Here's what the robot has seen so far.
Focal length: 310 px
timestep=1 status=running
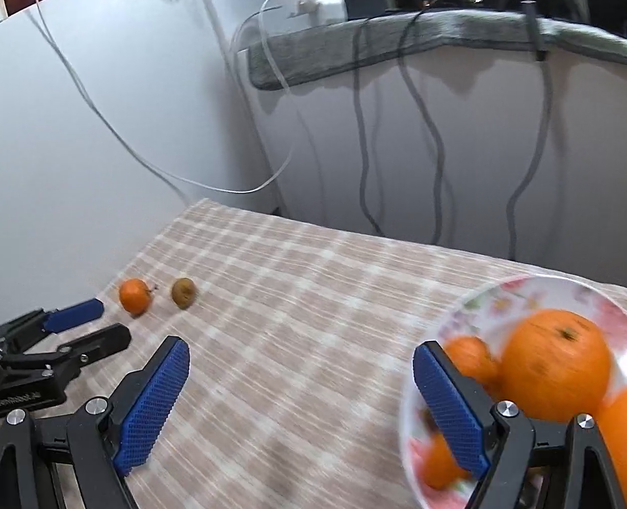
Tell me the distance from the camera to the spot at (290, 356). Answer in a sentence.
The z-distance from the camera to the spot at (290, 356) is 219 mm.
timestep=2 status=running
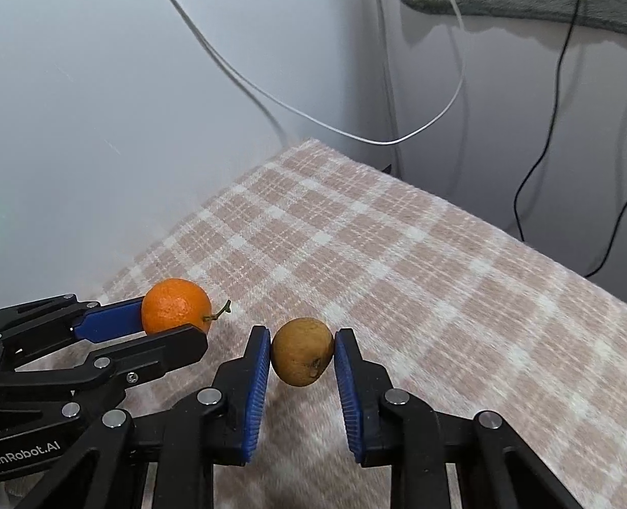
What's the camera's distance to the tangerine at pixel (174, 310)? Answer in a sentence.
From the lens, the tangerine at pixel (174, 310) is about 133 mm away.
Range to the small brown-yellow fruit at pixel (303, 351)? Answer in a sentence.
The small brown-yellow fruit at pixel (303, 351) has a depth from the camera of 112 mm.
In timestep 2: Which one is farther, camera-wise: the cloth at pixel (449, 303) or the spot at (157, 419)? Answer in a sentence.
Comparing the cloth at pixel (449, 303) with the spot at (157, 419), the object at greater depth is the cloth at pixel (449, 303).
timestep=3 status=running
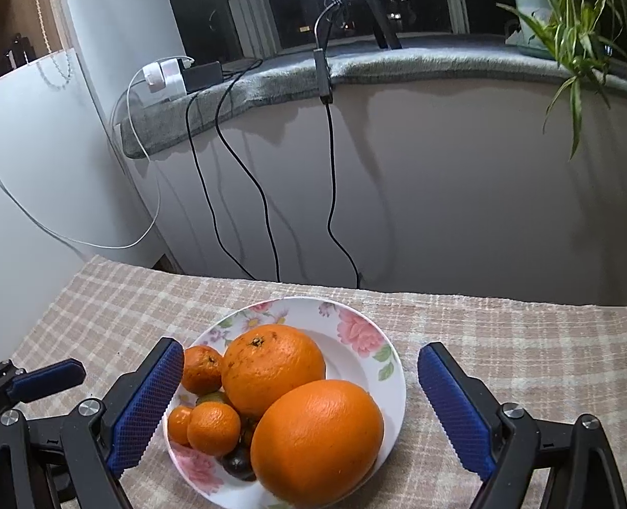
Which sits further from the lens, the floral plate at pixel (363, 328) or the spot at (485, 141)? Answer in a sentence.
Measured from the camera, the farther of the spot at (485, 141) and the floral plate at pixel (363, 328) is the spot at (485, 141).
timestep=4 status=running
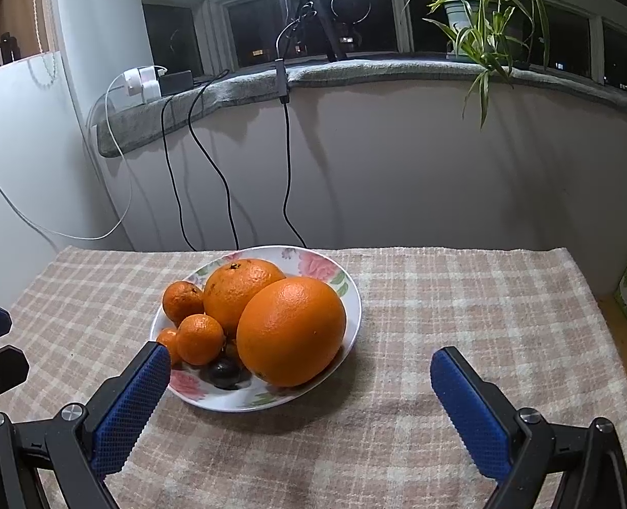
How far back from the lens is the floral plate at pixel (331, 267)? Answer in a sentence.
The range from the camera to the floral plate at pixel (331, 267) is 278 mm.
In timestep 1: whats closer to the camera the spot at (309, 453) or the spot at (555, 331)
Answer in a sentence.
Comparing the spot at (309, 453) and the spot at (555, 331), the smaller distance from the camera belongs to the spot at (555, 331).
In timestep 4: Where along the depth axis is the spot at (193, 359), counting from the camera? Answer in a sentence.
Measured from the camera, the spot at (193, 359) is 195 mm away.
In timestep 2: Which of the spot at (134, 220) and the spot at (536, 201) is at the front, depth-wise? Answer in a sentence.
Of the spot at (134, 220) and the spot at (536, 201), the lower depth value goes to the spot at (134, 220).
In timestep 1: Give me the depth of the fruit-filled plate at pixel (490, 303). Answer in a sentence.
The fruit-filled plate at pixel (490, 303) has a depth from the camera of 176 mm.
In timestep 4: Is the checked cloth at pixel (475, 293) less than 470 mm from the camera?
Yep
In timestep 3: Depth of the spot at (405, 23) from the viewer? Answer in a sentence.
The camera is separated from the spot at (405, 23) by 828 mm.
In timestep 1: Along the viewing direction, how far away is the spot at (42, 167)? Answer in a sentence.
The spot at (42, 167) sits 253 mm from the camera.
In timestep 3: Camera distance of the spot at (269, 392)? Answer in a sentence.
The estimated depth of the spot at (269, 392) from the camera is 175 mm.
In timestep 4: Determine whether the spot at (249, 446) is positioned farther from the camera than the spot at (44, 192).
Nope
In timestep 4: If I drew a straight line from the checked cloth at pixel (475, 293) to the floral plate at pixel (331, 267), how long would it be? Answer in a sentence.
Measured point to point, the checked cloth at pixel (475, 293) and the floral plate at pixel (331, 267) are 141 mm apart.
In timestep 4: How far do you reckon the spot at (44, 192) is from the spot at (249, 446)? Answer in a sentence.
The distance from the spot at (44, 192) to the spot at (249, 446) is 572 mm.
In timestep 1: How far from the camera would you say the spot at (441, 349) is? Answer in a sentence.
From where the picture was taken, the spot at (441, 349) is about 104 mm away.
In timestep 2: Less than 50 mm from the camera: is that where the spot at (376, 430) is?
Nope
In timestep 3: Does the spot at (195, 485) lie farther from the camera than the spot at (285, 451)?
Yep
